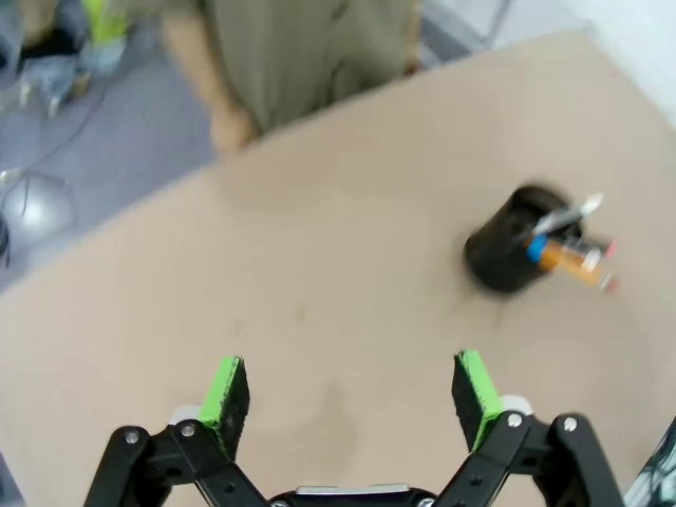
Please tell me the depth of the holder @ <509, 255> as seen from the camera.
The depth of the holder @ <509, 255> is 301 mm.

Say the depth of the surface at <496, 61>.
The surface at <496, 61> lies at roughly 496 mm from the camera.

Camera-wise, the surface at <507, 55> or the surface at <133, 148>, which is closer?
For the surface at <507, 55> versus the surface at <133, 148>, closer to the camera is the surface at <507, 55>.

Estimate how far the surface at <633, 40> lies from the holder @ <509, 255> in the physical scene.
The surface at <633, 40> lies at a distance from the holder @ <509, 255> of about 1640 mm.

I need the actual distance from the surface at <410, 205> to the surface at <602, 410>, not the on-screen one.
The surface at <410, 205> and the surface at <602, 410> are 315 mm apart.

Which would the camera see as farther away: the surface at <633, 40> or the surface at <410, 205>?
Comparing the surface at <410, 205> and the surface at <633, 40>, the more distant object is the surface at <633, 40>.

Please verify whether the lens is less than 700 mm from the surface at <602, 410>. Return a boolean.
True

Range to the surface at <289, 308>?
Relative to the camera, the surface at <289, 308> sits at a depth of 337 mm.

